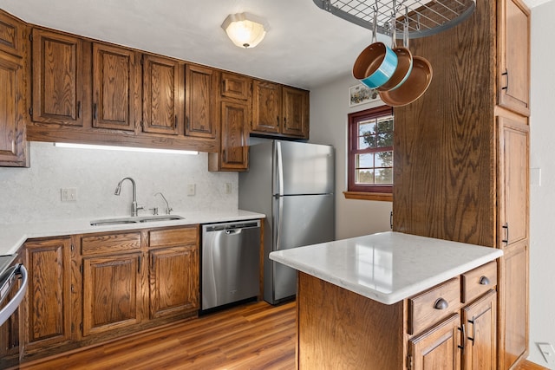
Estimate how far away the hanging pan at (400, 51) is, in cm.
127.4
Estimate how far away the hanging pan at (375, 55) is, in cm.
121.5
